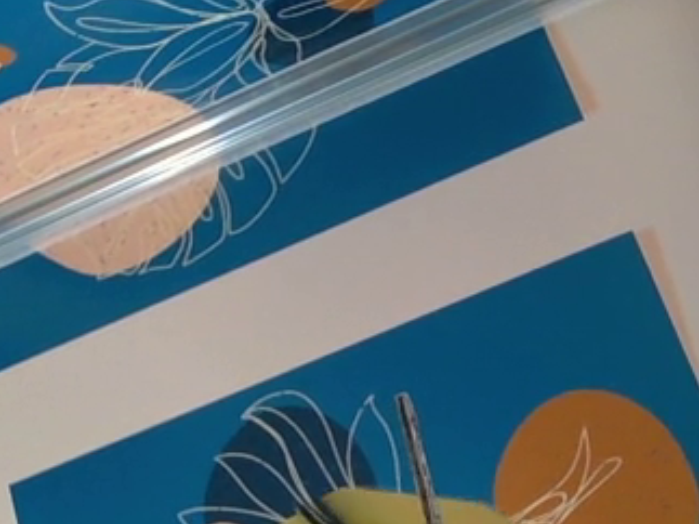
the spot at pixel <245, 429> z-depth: 75.0 cm
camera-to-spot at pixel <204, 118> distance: 80.6 cm
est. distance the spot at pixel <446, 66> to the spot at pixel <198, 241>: 27.7 cm
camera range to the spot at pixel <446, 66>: 77.1 cm
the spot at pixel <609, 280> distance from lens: 67.8 cm
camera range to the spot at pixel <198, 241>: 81.0 cm
